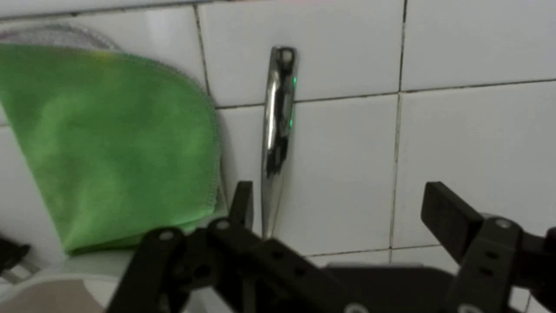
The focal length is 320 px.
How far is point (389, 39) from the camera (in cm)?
17.6
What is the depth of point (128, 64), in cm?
16.5
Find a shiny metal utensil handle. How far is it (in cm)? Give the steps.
Position in the image: (278, 113)
Opposite edges: (262, 140), (289, 142)
Size in pixels = sqrt((289 - 262)^2 + (142 - 140)^2) = 27 px
Actual size ≈ 1.6 cm
Depth = focal length * actual size / size in pixels = 320 * 1.6 / 27 = 19.0 cm
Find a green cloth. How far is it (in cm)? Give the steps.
Position in the image: (126, 143)
Opposite edges: (20, 148), (220, 148)
Size in pixels = 220 - 20 = 200 px
Actual size ≈ 10.6 cm
Depth = focal length * actual size / size in pixels = 320 * 10.6 / 200 = 17.0 cm
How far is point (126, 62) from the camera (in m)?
0.165
